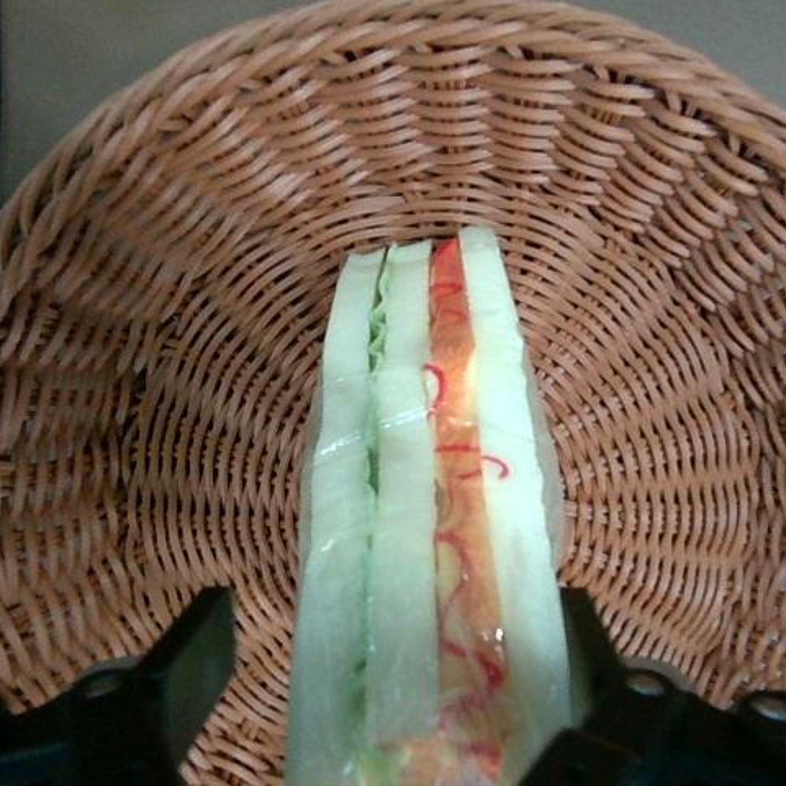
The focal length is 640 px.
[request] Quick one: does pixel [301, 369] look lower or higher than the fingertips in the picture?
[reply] higher
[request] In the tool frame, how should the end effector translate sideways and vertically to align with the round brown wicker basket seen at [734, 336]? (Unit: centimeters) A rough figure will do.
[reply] right: 11 / up: 7
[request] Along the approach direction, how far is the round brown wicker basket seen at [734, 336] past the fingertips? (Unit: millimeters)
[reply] 57
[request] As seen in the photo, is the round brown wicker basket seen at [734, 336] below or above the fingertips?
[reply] above
